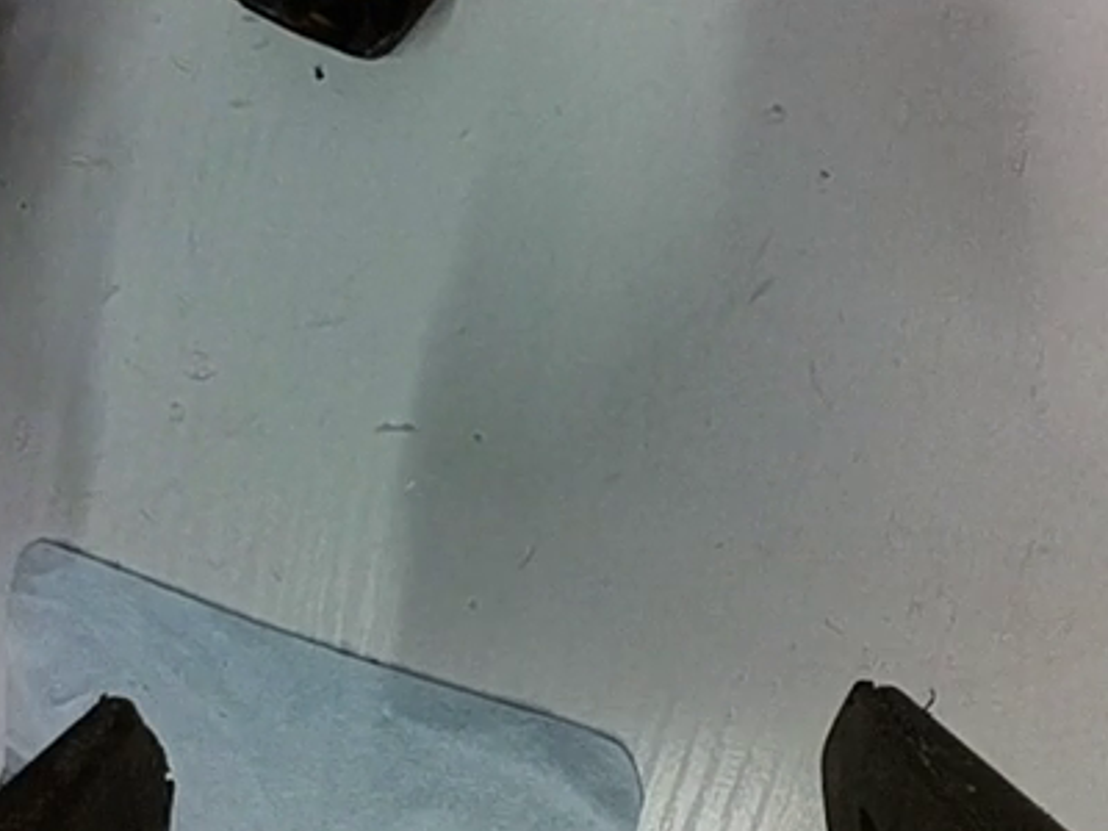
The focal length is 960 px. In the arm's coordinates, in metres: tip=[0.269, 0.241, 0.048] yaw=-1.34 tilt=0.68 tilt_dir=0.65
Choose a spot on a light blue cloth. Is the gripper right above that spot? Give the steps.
Light blue cloth: pixel (358, 799)
Where the gripper would land: (611, 636)
Gap right in the picture ≈ -0.047 m
Gap up in the picture ≈ -0.035 m
Picture right, in the arm's axes = (cos(yaw), sin(yaw)) = (cos(-1.34), sin(-1.34)) = (0.229, -0.973)
Picture up, in the arm's axes = (-sin(yaw), cos(yaw)) = (0.973, 0.229)
Move = gap right × picture right + gap up × picture up = -0.047 × (0.229, -0.973) + (-0.035) × (0.973, 0.229) = (-0.045, 0.038) m
Target = tip + move = (0.269, 0.241) + (-0.045, 0.038) = (0.224, 0.279) m
Length of the move = √((-0.045)² + 0.038²) = 0.059 m
Lined up (within 0.02 m)? 0.059 ≥ 0.02, so no
